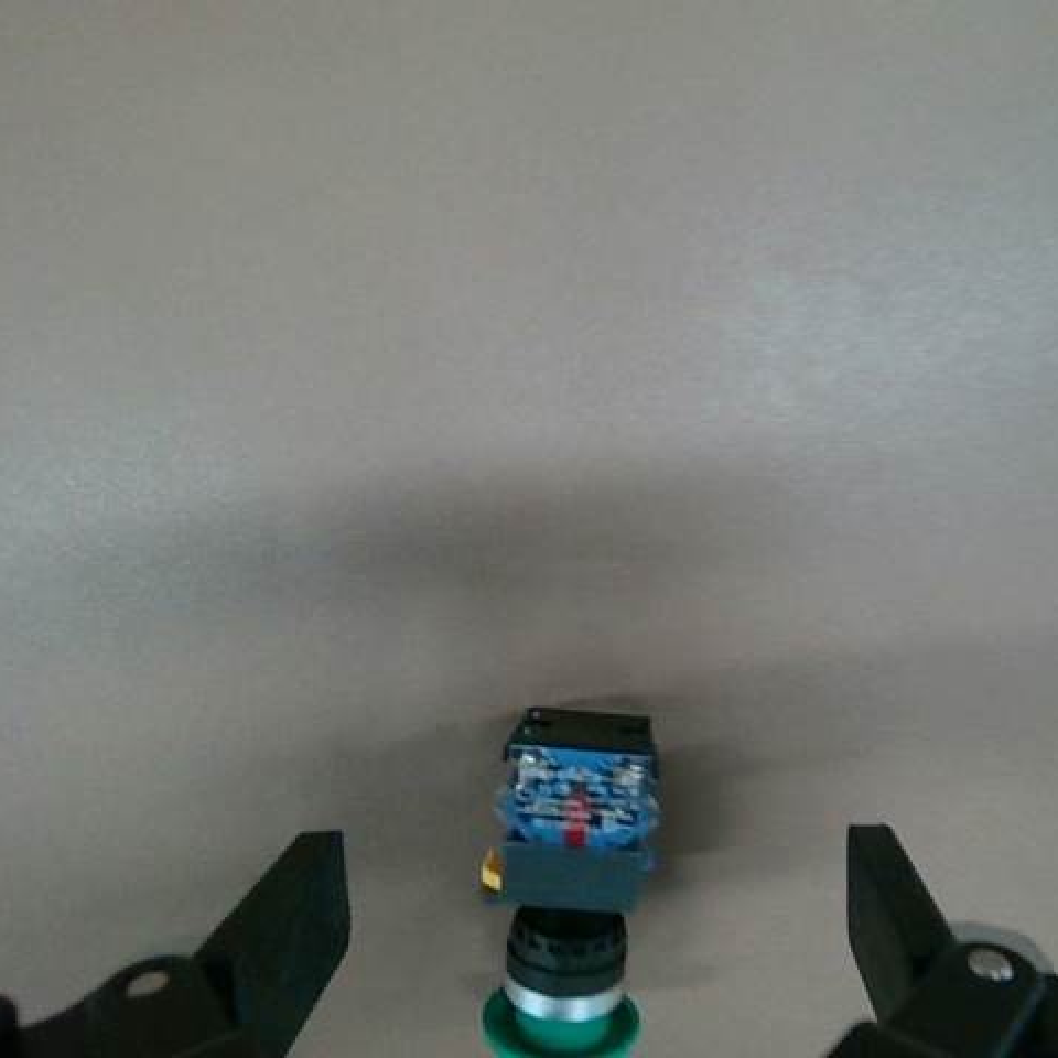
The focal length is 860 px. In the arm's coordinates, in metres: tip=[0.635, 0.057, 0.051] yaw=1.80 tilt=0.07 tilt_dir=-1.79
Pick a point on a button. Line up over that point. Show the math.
Button: pixel (578, 818)
Spot straight below the gripper: (613, 778)
Gap right in the picture: about -0.008 m
Gap up in the picture: about -0.009 m
Picture right, in the arm's axes = (cos(yaw), sin(yaw)) = (cos(1.80), sin(1.80)) = (-0.227, 0.974)
Picture up, in the arm's axes = (-sin(yaw), cos(yaw)) = (-0.974, -0.227)
Move = gap right * picture right + gap up * picture up = -0.008 * (-0.227, 0.974) + (-0.009) * (-0.974, -0.227) = (0.011, -0.006) m
Target = tip + move = (0.635, 0.057) + (0.011, -0.006) = (0.646, 0.051) m
Distance to move = sqrt(0.011^2 + (-0.006)^2) = 0.013 m
Lined up before the move (within 0.02 m)? 0.013 < 0.02, so yes
